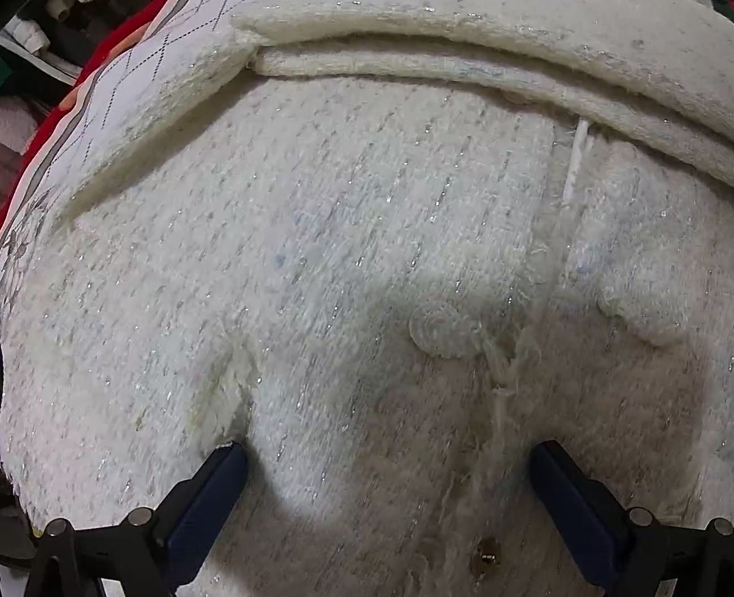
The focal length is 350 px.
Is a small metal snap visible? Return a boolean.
true
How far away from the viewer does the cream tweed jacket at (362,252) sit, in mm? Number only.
112
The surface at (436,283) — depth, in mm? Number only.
106
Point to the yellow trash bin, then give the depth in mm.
not in this picture
